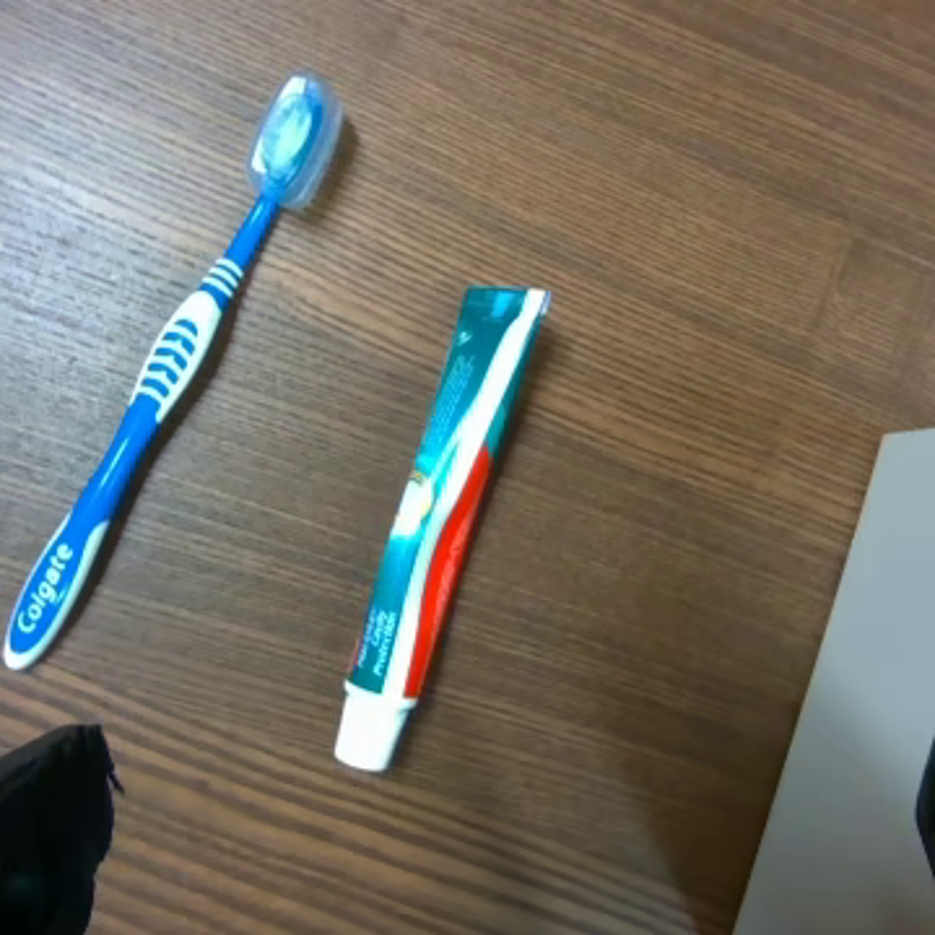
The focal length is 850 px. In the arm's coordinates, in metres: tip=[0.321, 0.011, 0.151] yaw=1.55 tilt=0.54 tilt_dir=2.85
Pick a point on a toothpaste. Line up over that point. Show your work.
Toothpaste: at (424, 557)
Spot straight below the gripper: (436, 619)
Error right in the image ≈ -0.003 m
Error up in the image ≈ 0.018 m
Image right, in the arm's axes = (cos(yaw), sin(yaw)) = (cos(1.55), sin(1.55)) = (0.021, 1.000)
Image up, in the arm's axes = (-sin(yaw), cos(yaw)) = (-1.000, 0.021)
Move = error right × image right + error up × image up = -0.003 × (0.021, 1.000) + 0.018 × (-1.000, 0.021) = (-0.018, -0.003) m
Goal = tip + move = (0.321, 0.011) + (-0.018, -0.003) = (0.303, 0.008) m
Length of the move = √((-0.018)² + (-0.003)²) = 0.018 m
Lined up before the move (within 0.02 m)? 0.018 < 0.02, so yes
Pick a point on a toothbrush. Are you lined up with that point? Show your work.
Toothbrush: at (292, 154)
Spot straight below the gripper: (436, 619)
Error right in the image ≈ -0.042 m
Error up in the image ≈ 0.129 m
Image right, in the arm's axes = (cos(yaw), sin(yaw)) = (cos(1.55), sin(1.55)) = (0.021, 1.000)
Image up, in the arm's axes = (-sin(yaw), cos(yaw)) = (-1.000, 0.021)
Move = error right × image right + error up × image up = -0.042 × (0.021, 1.000) + 0.129 × (-1.000, 0.021) = (-0.130, -0.039) m
Goal = tip + move = (0.321, 0.011) + (-0.130, -0.039) = (0.191, -0.028) m
Length of the move = √((-0.130)² + (-0.039)²) = 0.136 m
Lined up (within 0.02 m)? 0.136 ≥ 0.02, so no
